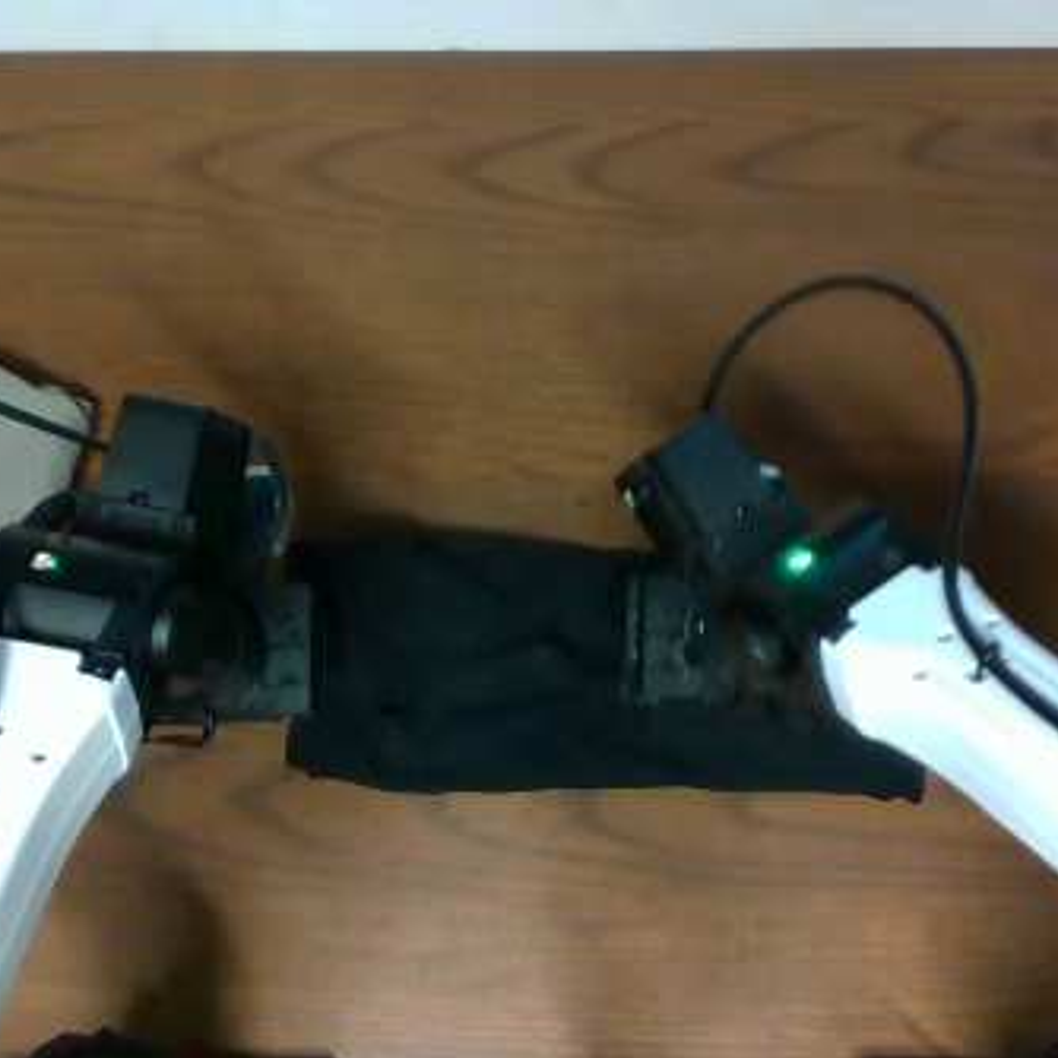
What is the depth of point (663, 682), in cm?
75.8
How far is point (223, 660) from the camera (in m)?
0.66
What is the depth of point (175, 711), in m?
0.71
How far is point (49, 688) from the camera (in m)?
0.50
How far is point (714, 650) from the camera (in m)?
0.72
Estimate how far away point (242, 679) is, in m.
0.69
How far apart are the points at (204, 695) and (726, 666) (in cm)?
25.1
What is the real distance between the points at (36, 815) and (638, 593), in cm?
38.6
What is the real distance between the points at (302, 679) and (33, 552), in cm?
18.7
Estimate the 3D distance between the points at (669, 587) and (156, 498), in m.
0.29
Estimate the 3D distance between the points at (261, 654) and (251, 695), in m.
0.02
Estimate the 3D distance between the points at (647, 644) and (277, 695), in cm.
19.6
